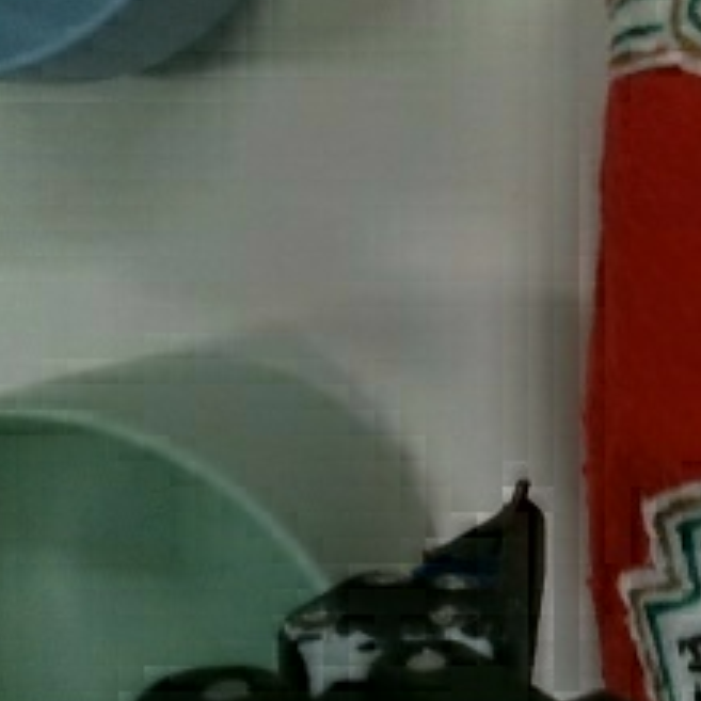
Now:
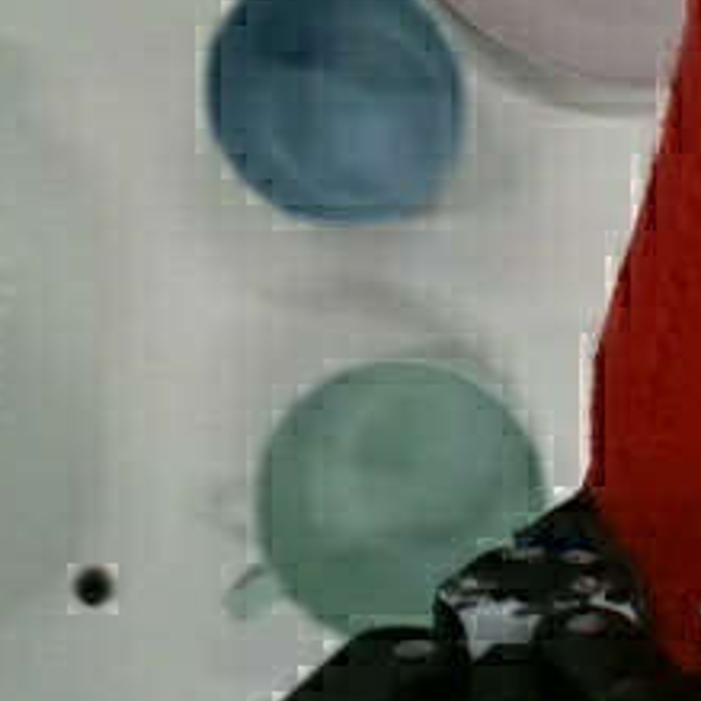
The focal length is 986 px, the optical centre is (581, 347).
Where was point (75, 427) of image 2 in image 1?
out of view
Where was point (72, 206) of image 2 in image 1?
out of view
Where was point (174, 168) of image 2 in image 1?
out of view
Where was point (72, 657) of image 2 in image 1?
out of view
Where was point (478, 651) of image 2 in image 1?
on the gripper
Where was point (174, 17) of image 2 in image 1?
out of view
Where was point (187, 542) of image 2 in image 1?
out of view
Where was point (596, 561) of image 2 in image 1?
on the gripper
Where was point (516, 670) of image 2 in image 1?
on the gripper
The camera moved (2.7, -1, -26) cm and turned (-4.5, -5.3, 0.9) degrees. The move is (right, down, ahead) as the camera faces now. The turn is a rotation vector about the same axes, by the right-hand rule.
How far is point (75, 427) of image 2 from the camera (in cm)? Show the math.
In image 1: out of view, so can't triangulate
Depth by eye ≈ 47.3 cm
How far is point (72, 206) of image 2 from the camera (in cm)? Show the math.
In image 1: out of view, so can't triangulate
Depth by eye ≈ 48.4 cm
